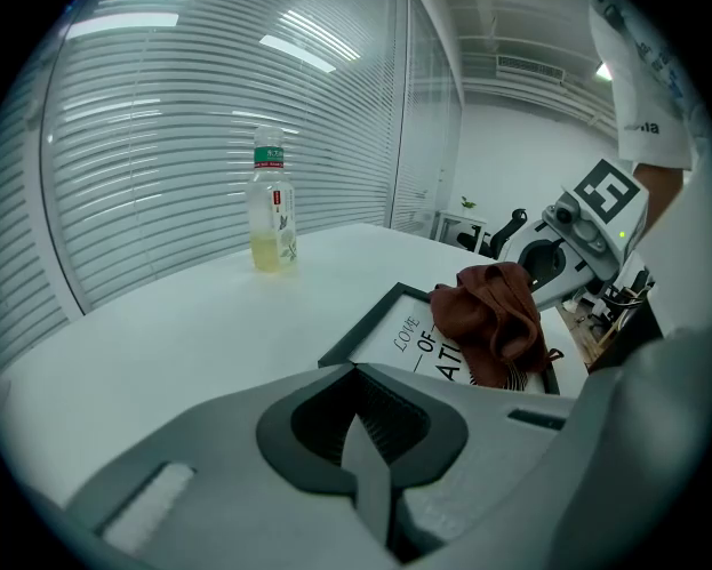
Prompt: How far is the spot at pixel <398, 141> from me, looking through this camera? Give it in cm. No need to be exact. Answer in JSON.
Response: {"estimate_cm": 66}

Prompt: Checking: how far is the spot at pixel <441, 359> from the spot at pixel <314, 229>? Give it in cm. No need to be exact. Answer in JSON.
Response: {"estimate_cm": 48}

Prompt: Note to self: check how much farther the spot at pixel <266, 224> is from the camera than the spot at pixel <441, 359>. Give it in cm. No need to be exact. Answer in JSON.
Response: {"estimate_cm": 8}

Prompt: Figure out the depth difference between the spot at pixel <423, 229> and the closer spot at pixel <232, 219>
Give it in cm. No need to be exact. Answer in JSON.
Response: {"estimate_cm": 115}

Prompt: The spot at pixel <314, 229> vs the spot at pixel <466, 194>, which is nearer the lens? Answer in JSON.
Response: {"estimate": "spot at pixel <314, 229>"}

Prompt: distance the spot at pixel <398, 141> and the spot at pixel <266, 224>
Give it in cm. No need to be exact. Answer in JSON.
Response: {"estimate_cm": 81}

